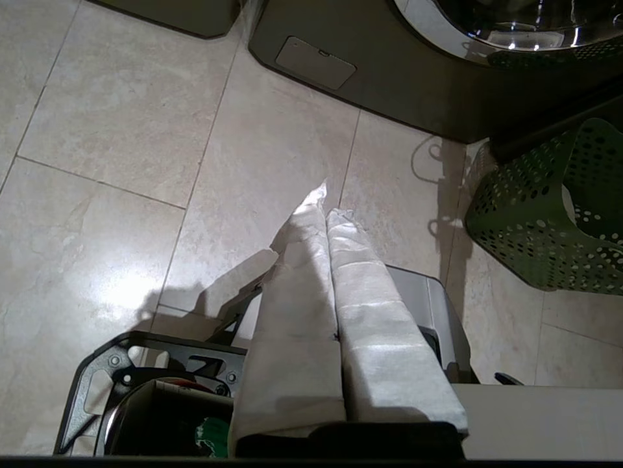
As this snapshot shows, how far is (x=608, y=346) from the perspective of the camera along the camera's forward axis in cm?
132.5

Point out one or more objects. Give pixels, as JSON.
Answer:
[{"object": "basket", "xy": [578, 214]}]

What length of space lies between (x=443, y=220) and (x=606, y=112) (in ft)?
1.38

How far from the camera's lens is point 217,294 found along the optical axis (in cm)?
90.5

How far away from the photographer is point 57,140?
829mm

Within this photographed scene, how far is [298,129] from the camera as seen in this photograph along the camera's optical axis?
3.395 ft

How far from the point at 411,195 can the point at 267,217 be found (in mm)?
399

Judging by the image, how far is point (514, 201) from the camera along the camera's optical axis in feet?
3.31

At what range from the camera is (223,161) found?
37.52 inches

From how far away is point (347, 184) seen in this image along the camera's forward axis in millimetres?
1065

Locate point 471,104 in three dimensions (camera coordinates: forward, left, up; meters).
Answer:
(1.016, -0.372, 0.303)

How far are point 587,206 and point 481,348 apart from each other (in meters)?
0.49

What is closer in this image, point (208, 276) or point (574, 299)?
point (208, 276)

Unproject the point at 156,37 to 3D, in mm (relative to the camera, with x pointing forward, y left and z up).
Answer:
(934, 350, 442)

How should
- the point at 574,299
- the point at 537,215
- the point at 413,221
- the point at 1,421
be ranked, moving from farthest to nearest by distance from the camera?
the point at 574,299
the point at 413,221
the point at 537,215
the point at 1,421

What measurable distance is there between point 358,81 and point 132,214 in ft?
1.94

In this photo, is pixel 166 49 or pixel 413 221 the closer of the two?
pixel 166 49

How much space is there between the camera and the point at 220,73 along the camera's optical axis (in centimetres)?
97.9
